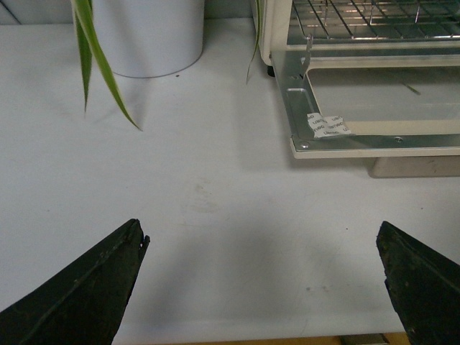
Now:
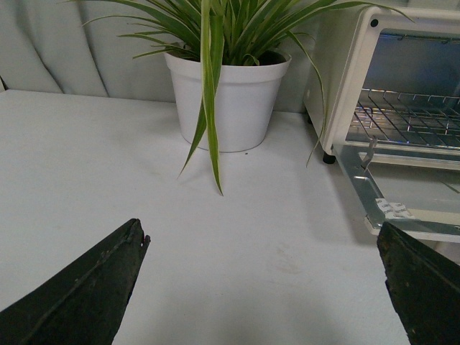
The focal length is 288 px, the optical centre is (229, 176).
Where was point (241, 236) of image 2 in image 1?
[156, 176]
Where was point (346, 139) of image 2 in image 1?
[288, 43]
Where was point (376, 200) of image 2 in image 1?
[308, 116]
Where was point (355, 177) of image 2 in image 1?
[288, 89]
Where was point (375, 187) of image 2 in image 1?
[311, 100]
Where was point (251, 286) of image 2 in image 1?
[159, 233]
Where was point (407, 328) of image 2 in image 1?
on the gripper
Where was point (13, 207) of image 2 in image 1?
out of view
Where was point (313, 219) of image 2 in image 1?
[244, 145]
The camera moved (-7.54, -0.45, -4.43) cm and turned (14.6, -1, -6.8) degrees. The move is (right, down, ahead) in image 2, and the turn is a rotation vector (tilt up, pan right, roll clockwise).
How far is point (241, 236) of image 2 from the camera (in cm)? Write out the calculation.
Match in image 1: (156, 176)
Lens distortion: small
Corrected for the turn = (156, 176) rotated by (-14.6, 1, 6.8) degrees = (155, 242)
Disparity in x = 155 - 241 = -86 px
Pixels from centre = 155 - 229 = -74 px
Depth = (focal length * move right - pixels from centre * move ahead) / disparity = (288 * (-7.54) - (-74) * (-4.43)) / (-86) = (-2171.52 - 327.82) / (-86) = -2499.34 / (-86) = 29.1 cm
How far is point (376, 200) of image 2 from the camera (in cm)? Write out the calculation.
Match in image 1: (308, 116)
Lens distortion: small
Corrected for the turn = (308, 116) rotated by (-14.6, 1, 6.8) degrees = (314, 200)
Disparity in x = 314 - 376 = -62 px
Pixels from centre = 314 - 229 = 85 px
Depth = (focal length * move right - pixels from centre * move ahead) / disparity = (288 * (-7.54) - 85 * (-4.43)) / (-62) = (-2171.52 - (-376.55)) / (-62) = -1794.97 / (-62) = 29.0 cm
